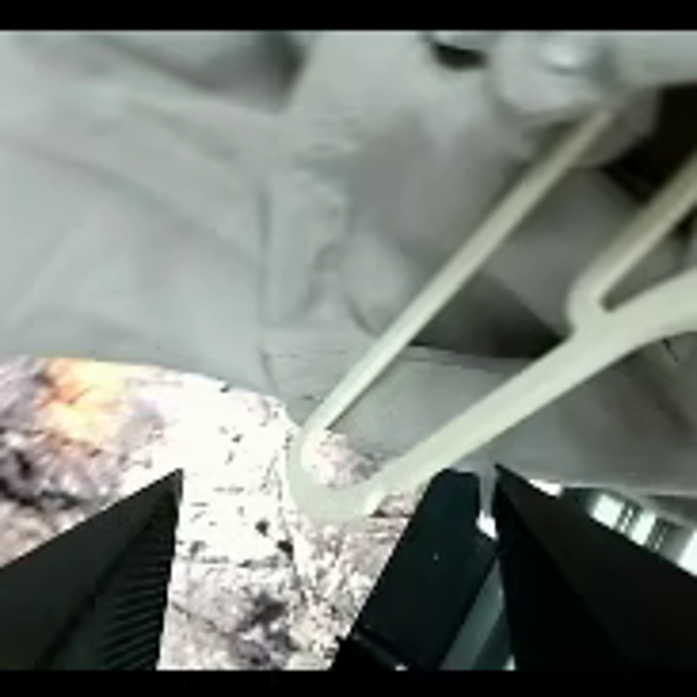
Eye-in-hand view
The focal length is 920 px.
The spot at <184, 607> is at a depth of 31.2 centimeters.
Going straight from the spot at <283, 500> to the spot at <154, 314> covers 8.4 centimeters.
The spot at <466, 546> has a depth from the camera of 36.5 centimeters.
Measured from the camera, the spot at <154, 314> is 28.8 centimeters away.
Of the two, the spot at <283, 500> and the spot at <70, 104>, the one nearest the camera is the spot at <70, 104>.
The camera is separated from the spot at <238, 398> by 31.7 centimeters.
